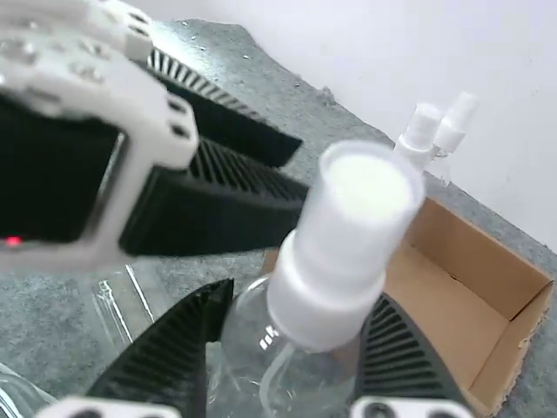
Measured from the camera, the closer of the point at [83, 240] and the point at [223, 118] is the point at [83, 240].
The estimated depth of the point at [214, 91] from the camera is 12.9 cm.
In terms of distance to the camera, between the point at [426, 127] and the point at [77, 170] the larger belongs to the point at [426, 127].
